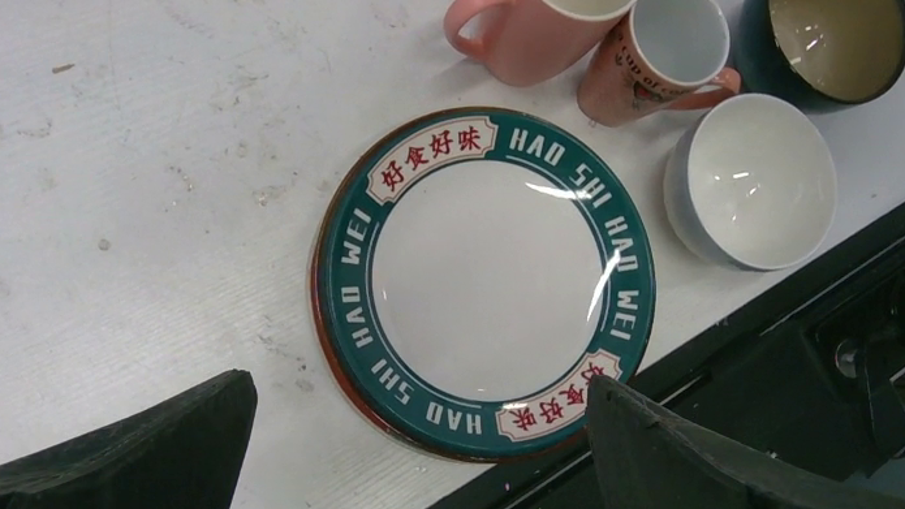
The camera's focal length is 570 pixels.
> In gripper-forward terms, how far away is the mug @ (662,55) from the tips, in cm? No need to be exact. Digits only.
28
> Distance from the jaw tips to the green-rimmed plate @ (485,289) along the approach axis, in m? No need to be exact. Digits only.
0.15
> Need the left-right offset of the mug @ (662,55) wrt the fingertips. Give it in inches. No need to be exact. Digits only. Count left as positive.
-6
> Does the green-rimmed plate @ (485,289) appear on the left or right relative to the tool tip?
right
